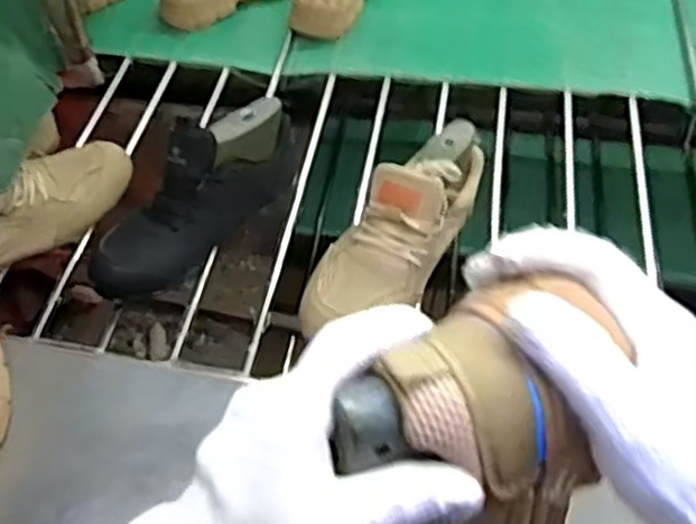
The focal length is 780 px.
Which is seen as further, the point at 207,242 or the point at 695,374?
the point at 207,242

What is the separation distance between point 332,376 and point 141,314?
67.4 centimetres

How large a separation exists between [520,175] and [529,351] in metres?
1.02

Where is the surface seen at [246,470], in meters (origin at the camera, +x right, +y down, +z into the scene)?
(-0.045, 0.090, 0.337)

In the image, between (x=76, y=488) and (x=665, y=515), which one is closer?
(x=665, y=515)

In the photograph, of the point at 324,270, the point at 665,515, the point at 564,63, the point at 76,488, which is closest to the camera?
the point at 665,515

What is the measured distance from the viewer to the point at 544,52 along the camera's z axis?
1003 millimetres

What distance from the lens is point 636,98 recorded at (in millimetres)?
939

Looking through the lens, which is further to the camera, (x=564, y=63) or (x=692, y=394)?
(x=564, y=63)

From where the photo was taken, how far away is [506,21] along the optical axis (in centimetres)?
105.3

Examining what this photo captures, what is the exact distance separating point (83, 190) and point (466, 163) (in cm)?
38.2

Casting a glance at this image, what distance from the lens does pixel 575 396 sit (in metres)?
0.33

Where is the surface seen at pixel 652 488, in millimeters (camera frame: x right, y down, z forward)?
(121, 91, 339)

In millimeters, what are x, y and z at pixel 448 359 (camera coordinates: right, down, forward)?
(42, 42, 348)

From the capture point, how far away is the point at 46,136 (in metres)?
0.85

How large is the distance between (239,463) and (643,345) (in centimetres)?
18.1

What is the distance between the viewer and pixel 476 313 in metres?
0.37

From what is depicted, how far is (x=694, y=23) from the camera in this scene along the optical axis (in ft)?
3.42

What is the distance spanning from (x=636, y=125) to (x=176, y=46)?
1.868 ft

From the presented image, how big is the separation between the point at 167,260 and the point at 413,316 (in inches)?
15.71

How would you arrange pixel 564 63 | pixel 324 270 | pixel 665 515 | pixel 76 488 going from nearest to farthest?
pixel 665 515 → pixel 76 488 → pixel 324 270 → pixel 564 63

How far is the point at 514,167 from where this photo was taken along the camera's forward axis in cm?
132.9

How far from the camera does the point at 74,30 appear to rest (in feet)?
2.86
